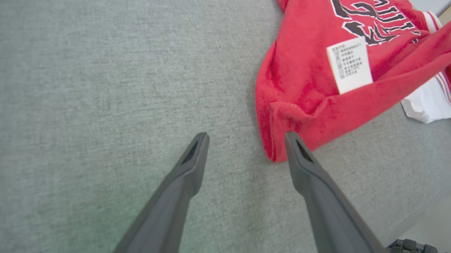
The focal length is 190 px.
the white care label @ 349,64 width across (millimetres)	25
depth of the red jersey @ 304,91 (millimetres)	132
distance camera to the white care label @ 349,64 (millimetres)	122
